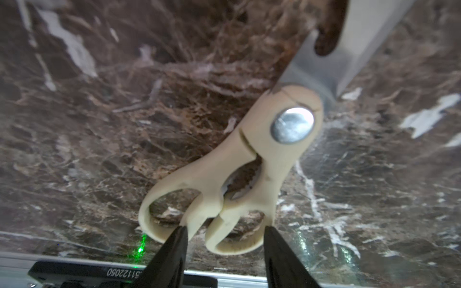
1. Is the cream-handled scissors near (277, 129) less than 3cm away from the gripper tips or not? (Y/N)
N.
